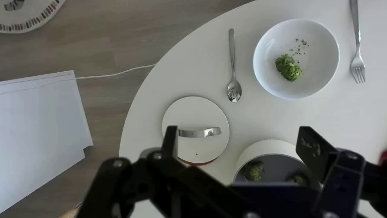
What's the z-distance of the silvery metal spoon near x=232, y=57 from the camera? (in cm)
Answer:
Roughly 57.7cm
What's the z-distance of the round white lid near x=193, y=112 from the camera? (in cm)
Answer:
Roughly 63.4cm
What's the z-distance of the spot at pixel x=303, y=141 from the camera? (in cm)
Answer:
Roughly 14.9cm
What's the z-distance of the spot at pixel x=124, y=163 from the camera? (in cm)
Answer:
Roughly 10.7cm
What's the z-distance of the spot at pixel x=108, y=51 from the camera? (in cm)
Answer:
Roughly 151.1cm
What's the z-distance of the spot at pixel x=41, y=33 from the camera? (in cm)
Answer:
Roughly 162.6cm
